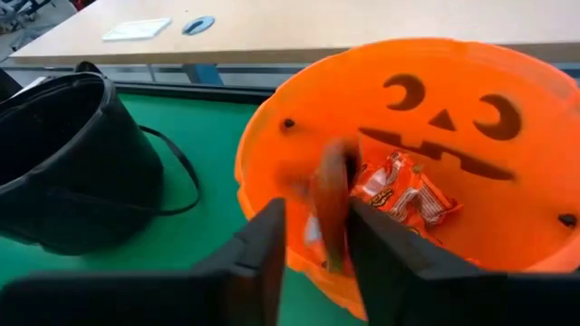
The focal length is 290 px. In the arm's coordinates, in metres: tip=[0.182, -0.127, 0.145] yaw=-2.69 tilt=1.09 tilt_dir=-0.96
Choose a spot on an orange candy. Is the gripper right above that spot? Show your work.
Orange candy: pixel (331, 213)
Going straight down, the gripper lands at: (361, 314)
Gap right in the image ≈ 0.005 m (measured in the arm's xy plane; from this camera angle, the point appears left of the landing spot)
Gap up in the image ≈ -0.007 m (measured in the arm's xy plane; from this camera angle, the point appears above the landing spot)
Image right, in the arm's axes = (cos(yaw), sin(yaw)) = (cos(-2.69), sin(-2.69)) = (-0.900, -0.436)
Image up, in the arm's axes = (-sin(yaw), cos(yaw)) = (0.436, -0.900)
Move = gap right * image right + gap up * image up = 0.005 * (-0.900, -0.436) + (-0.007) * (0.436, -0.900) = (-0.008, 0.004) m
Goal = tip + move = (0.182, -0.127) + (-0.008, 0.004) = (0.174, -0.123) m
Length of the move = sqrt((-0.008)^2 + 0.004^2) = 0.009 m
Lined up (within 0.02 m)? 0.009 < 0.02, so yes
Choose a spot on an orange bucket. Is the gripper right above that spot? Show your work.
Orange bucket: pixel (507, 155)
Going straight down, the gripper lands at: (361, 314)
Gap right in the image ≈ 0.113 m
Gap up in the image ≈ 0.071 m
Image right, in the arm's axes = (cos(yaw), sin(yaw)) = (cos(-2.69), sin(-2.69)) = (-0.900, -0.436)
Image up, in the arm's axes = (-sin(yaw), cos(yaw)) = (0.436, -0.900)
Move = gap right * image right + gap up * image up = 0.113 * (-0.900, -0.436) + 0.071 * (0.436, -0.900) = (-0.071, -0.113) m
Goal = tip + move = (0.182, -0.127) + (-0.071, -0.113) = (0.111, -0.240) m
Length of the move = sqrt((-0.071)^2 + (-0.113)^2) = 0.133 m
Lined up (within 0.02 m)? 0.133 >= 0.02, so no
